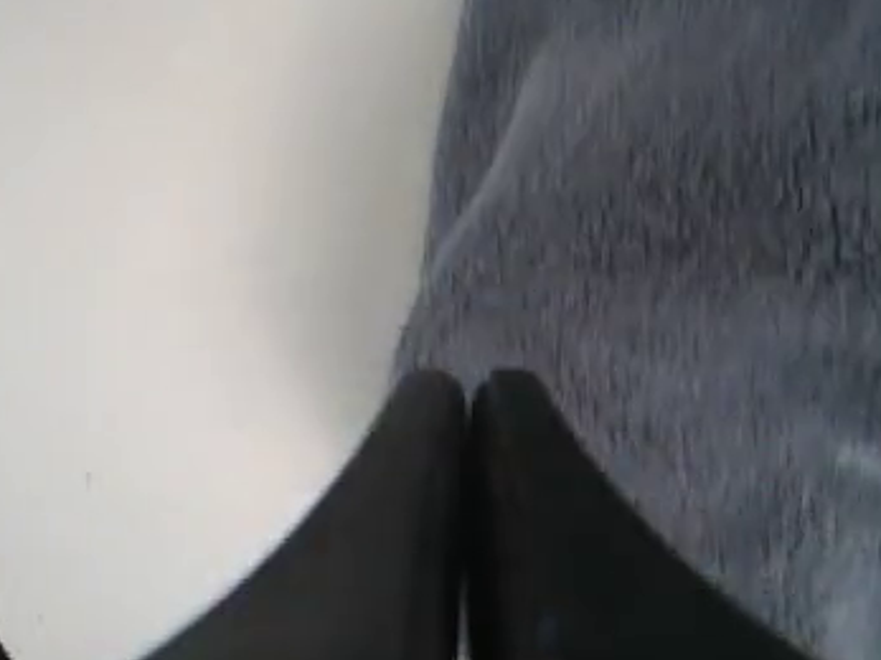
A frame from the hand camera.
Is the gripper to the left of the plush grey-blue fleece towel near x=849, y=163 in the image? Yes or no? yes
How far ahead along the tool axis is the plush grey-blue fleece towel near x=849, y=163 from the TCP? 3 centimetres
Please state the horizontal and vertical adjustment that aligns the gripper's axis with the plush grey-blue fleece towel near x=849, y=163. right: 4 centimetres / up: 3 centimetres
